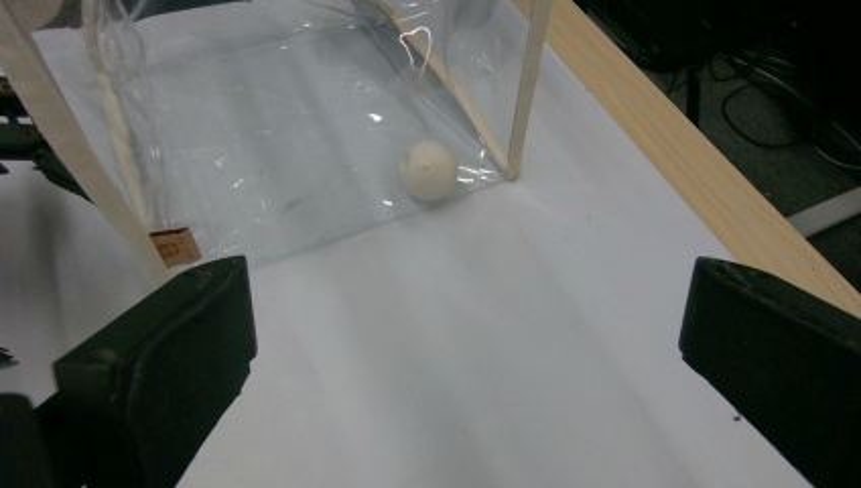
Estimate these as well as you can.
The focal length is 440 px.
[request] In the real world, how wide is the white ball? Measure in mm.
[reply] 37 mm
[request] Given the white ball and the small brown tag, return the one closer to the camera.
[reply] the small brown tag
